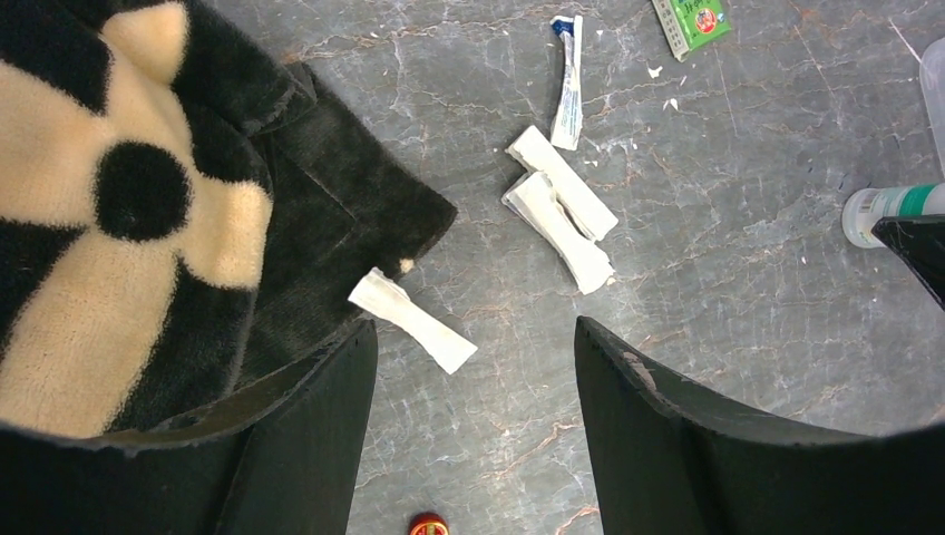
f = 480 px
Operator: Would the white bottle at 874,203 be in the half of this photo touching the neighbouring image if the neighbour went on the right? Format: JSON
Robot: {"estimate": "yes"}
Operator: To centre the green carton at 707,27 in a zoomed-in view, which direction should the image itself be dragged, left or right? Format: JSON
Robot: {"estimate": "left"}
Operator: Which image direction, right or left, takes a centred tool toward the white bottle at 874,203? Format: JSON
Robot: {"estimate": "right"}
